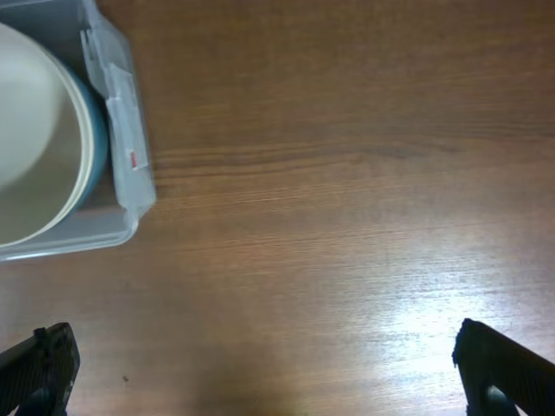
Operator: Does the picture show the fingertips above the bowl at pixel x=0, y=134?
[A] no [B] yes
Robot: [A] no
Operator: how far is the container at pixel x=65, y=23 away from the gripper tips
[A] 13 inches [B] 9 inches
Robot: [A] 13 inches
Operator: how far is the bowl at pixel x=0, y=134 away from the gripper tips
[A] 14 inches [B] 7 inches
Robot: [A] 14 inches
